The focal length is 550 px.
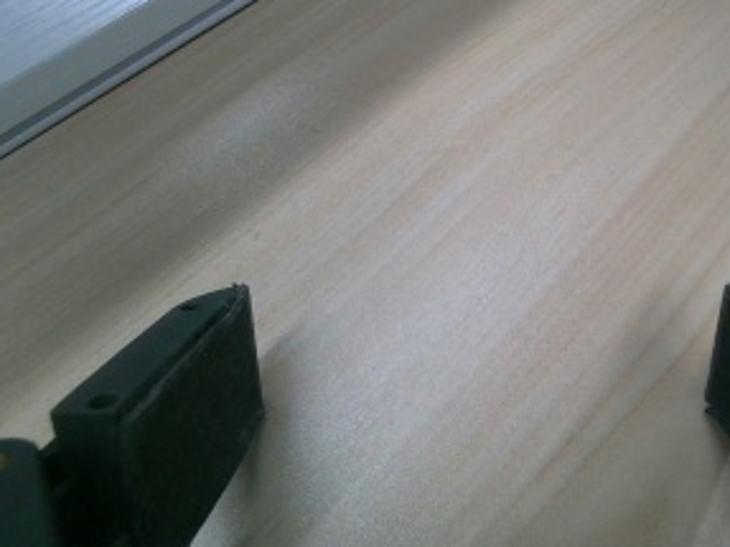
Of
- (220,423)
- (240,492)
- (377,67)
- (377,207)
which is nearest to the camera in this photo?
(220,423)

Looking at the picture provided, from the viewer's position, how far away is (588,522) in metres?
0.088

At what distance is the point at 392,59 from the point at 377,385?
8.7 centimetres

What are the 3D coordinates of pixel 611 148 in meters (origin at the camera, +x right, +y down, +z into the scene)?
(0.058, -0.029, 0.125)

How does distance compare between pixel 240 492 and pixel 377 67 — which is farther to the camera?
pixel 377 67

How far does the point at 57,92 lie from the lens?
0.136m

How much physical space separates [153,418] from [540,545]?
6.4cm

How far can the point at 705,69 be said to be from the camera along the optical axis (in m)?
0.134

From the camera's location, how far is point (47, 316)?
117 mm

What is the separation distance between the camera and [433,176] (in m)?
0.125

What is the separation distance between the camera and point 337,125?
135mm

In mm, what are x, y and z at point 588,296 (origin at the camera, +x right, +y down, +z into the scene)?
(45, 5, 107)

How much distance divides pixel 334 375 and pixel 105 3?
0.107 meters

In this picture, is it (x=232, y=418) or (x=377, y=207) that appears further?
(x=377, y=207)

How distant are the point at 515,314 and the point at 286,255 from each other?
4.9 cm

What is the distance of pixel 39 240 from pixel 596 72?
13.6cm

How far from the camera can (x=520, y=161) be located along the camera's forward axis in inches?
4.92

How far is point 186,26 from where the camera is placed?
0.149 m

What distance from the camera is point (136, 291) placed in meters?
0.118

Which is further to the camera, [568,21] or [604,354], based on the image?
[568,21]

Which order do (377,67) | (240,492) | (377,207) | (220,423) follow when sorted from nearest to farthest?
(220,423), (240,492), (377,207), (377,67)

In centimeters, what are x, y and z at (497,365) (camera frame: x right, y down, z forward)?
(2.5, 1.7, 10.3)
